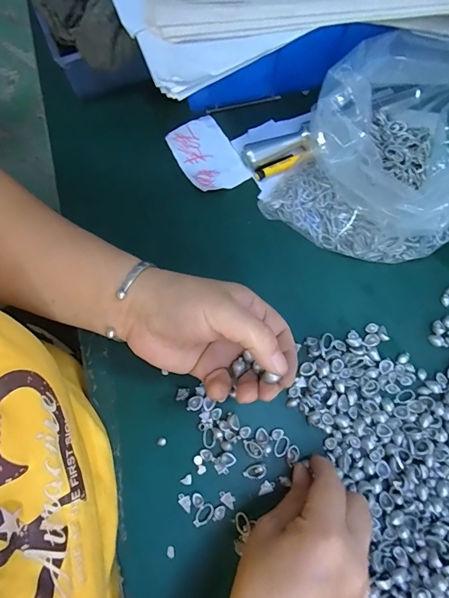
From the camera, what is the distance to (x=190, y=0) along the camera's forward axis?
270 millimetres

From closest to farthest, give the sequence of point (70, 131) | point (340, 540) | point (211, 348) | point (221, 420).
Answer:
1. point (340, 540)
2. point (211, 348)
3. point (221, 420)
4. point (70, 131)

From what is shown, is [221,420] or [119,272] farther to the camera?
[221,420]

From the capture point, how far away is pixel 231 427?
296mm

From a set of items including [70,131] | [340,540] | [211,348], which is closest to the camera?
[340,540]

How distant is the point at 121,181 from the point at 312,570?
0.328m

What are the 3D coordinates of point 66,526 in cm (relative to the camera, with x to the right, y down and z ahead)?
(-8.4, 12.1, 20.4)

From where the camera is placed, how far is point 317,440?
11.77 inches

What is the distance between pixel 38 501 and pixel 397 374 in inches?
10.42

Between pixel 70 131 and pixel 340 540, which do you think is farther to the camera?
pixel 70 131

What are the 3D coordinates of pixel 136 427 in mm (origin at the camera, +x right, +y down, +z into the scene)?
(-68, 100, 297)

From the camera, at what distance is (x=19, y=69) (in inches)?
50.11

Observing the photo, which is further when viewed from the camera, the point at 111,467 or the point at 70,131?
the point at 70,131

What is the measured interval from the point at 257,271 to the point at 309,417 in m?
0.128

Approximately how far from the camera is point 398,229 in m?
0.288

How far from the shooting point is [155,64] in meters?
0.274

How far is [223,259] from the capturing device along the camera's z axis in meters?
0.340

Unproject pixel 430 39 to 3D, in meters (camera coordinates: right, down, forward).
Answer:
(0.154, -0.193, 0.285)

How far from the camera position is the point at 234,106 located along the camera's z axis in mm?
365

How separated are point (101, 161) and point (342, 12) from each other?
226mm

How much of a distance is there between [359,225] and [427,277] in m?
0.075

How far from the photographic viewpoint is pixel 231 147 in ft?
1.172

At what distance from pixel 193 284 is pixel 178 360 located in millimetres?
57
